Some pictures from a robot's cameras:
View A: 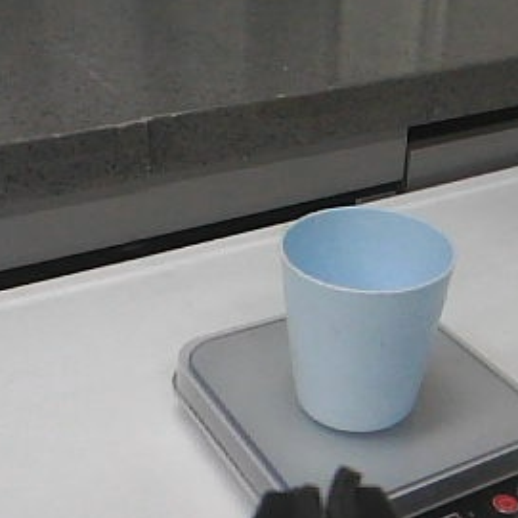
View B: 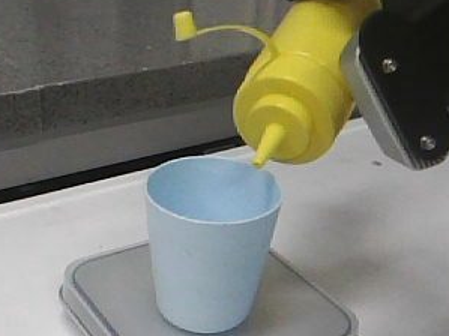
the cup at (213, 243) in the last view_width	7 centimeters.
